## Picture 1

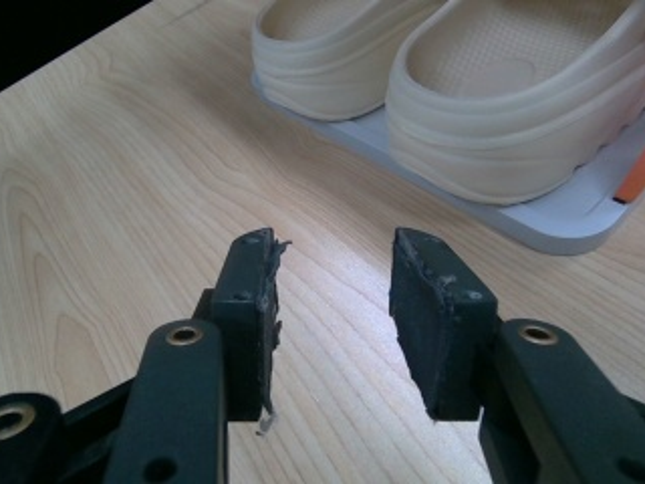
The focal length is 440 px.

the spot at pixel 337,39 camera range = 21.7 cm
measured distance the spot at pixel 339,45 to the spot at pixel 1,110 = 36.0 cm
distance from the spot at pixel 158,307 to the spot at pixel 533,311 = 17.3 cm
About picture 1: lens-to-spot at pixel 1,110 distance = 39.6 cm
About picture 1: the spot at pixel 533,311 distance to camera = 17.9 cm
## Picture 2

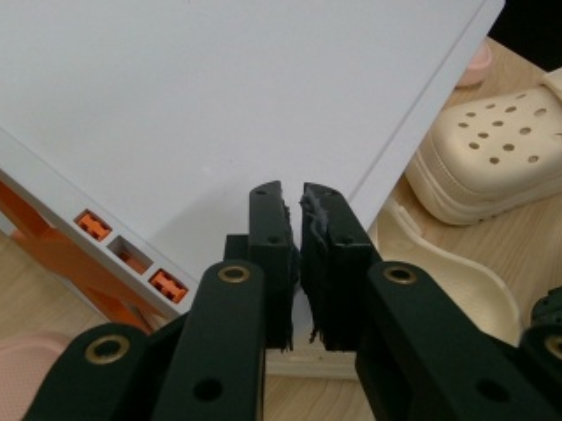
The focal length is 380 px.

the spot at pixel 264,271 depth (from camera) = 7.7 cm
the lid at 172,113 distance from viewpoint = 12.7 cm
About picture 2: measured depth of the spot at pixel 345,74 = 15.6 cm
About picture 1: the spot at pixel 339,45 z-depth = 21.9 cm
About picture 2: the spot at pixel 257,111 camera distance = 13.6 cm
